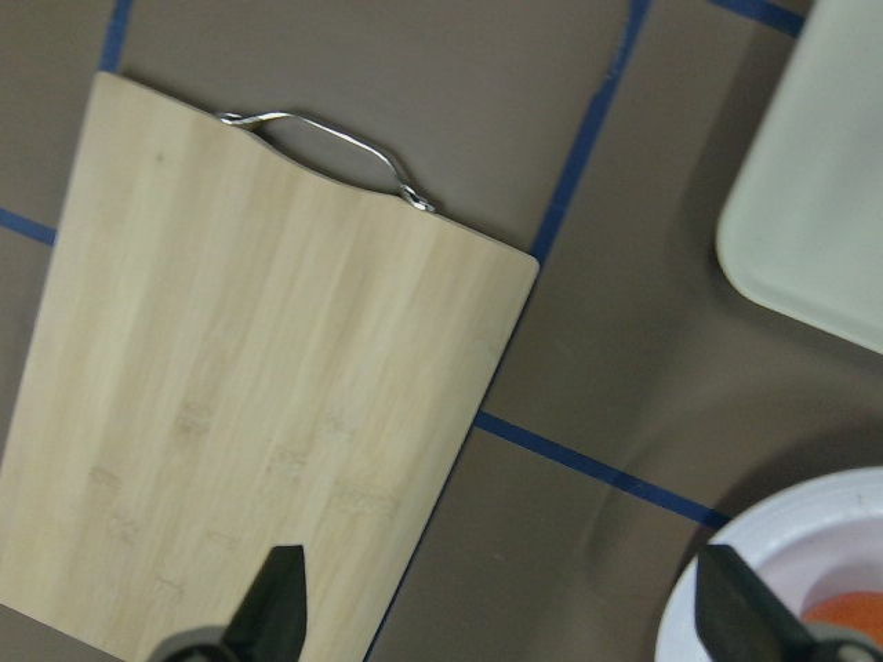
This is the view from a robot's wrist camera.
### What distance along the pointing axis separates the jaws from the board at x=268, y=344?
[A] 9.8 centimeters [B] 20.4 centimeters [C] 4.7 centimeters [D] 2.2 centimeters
[B] 20.4 centimeters

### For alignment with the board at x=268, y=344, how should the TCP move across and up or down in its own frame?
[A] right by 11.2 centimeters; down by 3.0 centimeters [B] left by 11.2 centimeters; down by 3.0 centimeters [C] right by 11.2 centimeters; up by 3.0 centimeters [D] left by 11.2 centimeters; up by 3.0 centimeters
[D] left by 11.2 centimeters; up by 3.0 centimeters

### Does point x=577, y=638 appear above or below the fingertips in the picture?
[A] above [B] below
[B] below

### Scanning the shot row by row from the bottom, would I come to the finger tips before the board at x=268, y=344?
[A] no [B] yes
[B] yes

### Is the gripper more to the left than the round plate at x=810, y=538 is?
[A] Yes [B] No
[A] Yes

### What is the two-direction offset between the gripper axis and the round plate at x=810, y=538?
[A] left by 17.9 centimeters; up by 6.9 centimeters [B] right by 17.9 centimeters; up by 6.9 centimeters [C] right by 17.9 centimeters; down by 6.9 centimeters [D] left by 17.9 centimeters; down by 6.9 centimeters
[C] right by 17.9 centimeters; down by 6.9 centimeters

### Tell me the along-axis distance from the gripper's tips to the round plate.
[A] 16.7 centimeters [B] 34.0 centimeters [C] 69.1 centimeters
[A] 16.7 centimeters

